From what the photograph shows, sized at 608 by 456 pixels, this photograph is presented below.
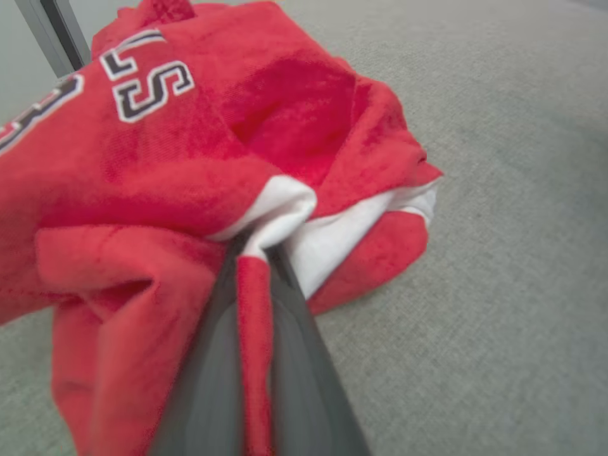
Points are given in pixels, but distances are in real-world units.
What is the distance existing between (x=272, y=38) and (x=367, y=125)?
0.046m

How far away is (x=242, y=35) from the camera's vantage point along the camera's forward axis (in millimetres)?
105

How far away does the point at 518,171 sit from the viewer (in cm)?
16.2

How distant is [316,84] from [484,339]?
0.347ft

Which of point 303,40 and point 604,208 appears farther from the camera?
point 604,208

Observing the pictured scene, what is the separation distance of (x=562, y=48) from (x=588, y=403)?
10.80 inches

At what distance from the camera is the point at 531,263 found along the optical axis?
13.2cm

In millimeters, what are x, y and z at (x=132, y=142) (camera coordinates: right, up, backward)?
(-42, 21, -71)

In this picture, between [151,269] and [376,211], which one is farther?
[376,211]

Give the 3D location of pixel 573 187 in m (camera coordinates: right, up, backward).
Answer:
(0.129, 0.019, -0.160)

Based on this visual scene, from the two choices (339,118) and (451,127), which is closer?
(339,118)

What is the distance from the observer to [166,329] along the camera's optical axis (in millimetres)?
67

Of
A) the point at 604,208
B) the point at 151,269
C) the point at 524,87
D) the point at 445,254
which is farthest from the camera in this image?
the point at 524,87

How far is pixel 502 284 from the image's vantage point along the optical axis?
0.126 m

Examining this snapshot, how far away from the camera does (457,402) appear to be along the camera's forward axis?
0.101 meters

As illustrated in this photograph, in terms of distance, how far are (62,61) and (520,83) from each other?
2.006 ft

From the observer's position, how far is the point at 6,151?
0.184ft

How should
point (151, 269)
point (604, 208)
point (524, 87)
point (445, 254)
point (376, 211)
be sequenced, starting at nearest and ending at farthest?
point (151, 269), point (376, 211), point (445, 254), point (604, 208), point (524, 87)

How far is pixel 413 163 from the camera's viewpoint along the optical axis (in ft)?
0.361

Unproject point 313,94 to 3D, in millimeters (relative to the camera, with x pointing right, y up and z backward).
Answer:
(3, 48, -111)

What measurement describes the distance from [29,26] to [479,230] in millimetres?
614

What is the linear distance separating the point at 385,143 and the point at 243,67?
0.180 feet

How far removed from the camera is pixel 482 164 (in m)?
0.162
